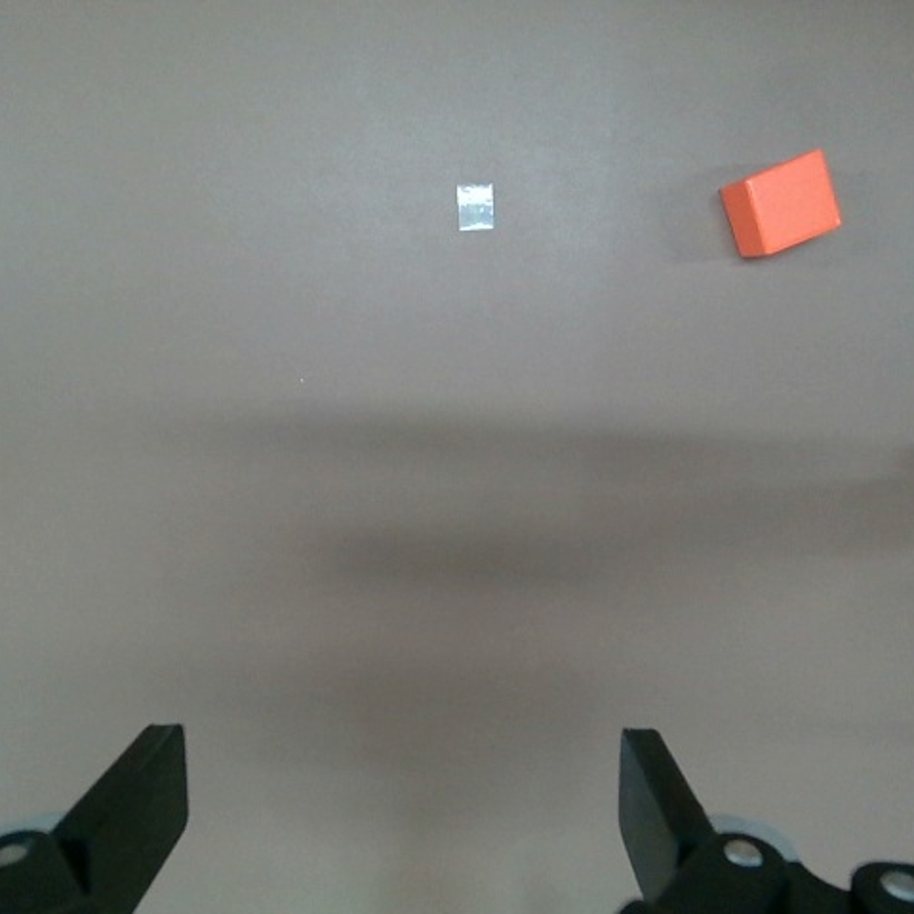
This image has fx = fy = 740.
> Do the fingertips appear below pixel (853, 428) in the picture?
yes
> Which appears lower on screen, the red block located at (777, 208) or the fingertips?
the fingertips
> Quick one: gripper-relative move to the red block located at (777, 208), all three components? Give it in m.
right by 0.221 metres / up by 0.200 metres / forward by 0.329 metres
